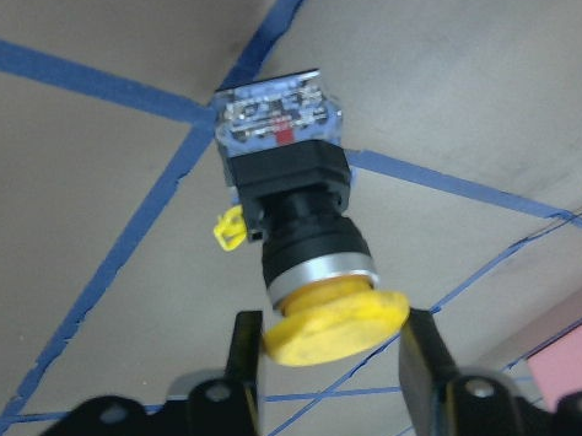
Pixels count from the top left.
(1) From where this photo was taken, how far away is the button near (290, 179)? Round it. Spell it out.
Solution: fifteen centimetres
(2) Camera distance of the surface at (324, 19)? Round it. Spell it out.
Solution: eighteen centimetres
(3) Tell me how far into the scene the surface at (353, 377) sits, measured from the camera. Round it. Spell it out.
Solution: forty-seven centimetres
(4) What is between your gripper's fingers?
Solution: The yellow head of a push-button switch.
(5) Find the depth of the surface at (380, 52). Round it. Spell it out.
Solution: nineteen centimetres
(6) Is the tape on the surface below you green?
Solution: No, it's blue.
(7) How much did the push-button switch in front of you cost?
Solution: I can't tell the price of the switch from the photo.
